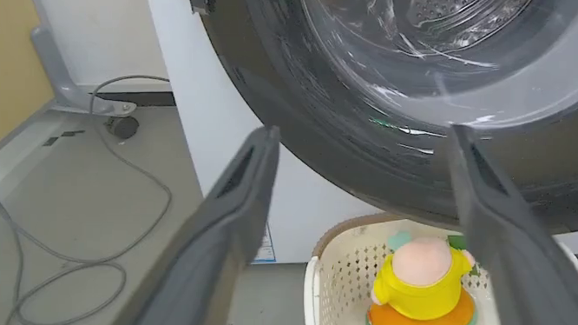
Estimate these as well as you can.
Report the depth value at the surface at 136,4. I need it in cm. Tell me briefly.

It's 103.8cm away.

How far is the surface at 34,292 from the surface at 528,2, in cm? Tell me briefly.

Somewhere around 84.6cm.

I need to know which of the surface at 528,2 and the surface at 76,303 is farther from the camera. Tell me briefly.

That's the surface at 76,303.

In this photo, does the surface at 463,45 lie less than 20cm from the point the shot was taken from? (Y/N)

N

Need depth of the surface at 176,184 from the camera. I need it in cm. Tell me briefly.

Roughly 94.2cm from the viewpoint.

